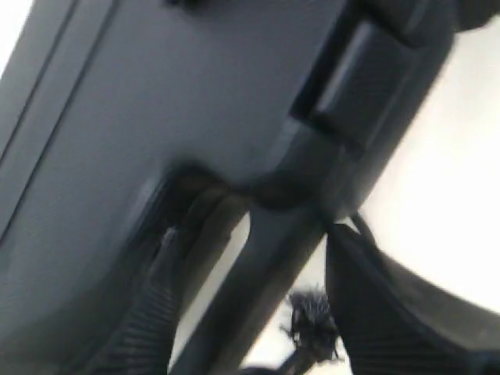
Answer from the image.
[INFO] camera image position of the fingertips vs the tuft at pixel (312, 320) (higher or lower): higher
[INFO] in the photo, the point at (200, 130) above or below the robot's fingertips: above
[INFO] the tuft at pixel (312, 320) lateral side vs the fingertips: right
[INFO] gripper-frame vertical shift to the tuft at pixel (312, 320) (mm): down by 114
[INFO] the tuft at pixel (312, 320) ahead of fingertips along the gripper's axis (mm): 107
